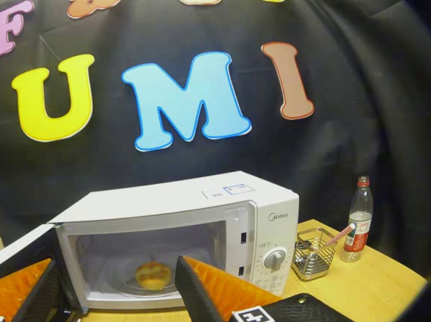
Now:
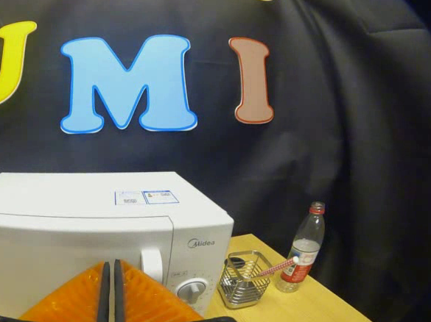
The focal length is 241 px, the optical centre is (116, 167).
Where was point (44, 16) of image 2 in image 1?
[96, 47]
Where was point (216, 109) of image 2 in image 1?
[264, 111]
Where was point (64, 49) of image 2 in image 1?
[124, 77]
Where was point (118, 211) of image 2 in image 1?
[209, 202]
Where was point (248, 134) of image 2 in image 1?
[296, 129]
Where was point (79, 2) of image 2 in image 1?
[124, 31]
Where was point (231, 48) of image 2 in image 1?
[265, 54]
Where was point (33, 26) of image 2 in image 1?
[91, 58]
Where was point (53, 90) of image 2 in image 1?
[122, 115]
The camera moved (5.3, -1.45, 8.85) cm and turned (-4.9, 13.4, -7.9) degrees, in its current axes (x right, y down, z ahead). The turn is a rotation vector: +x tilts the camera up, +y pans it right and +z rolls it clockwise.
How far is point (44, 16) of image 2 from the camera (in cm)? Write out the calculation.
In image 1: (96, 47)
Lens distortion: too large to triangulate
Depth ≈ 55.6 cm
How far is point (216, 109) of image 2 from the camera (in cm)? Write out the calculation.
In image 1: (264, 111)
Lens distortion: too large to triangulate
Depth ≈ 57.8 cm
